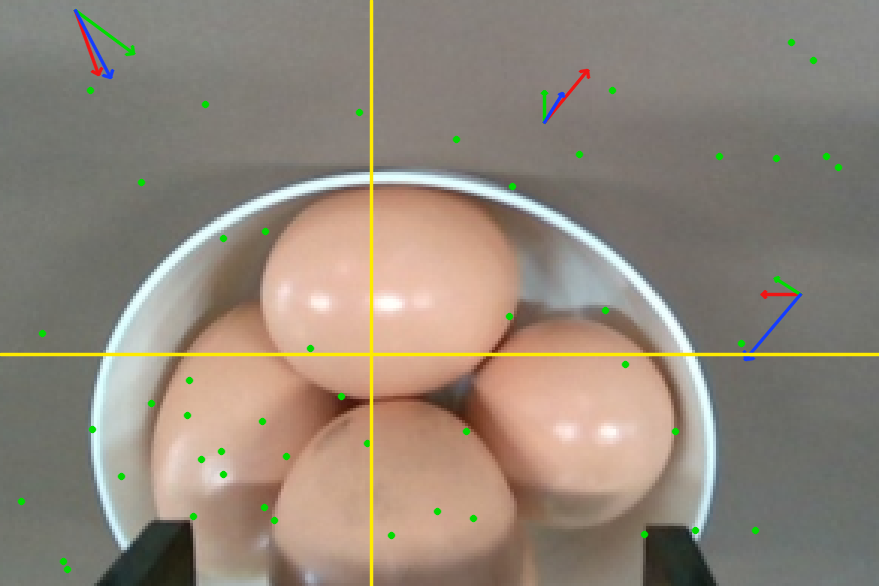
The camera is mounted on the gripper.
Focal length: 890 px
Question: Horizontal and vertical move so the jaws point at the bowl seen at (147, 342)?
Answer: Move 56 millimetres to the left and 36 millimetres up to align with the bowl seen at (147, 342).

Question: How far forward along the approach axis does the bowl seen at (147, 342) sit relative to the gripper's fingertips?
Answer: I'd say 16 millimetres.

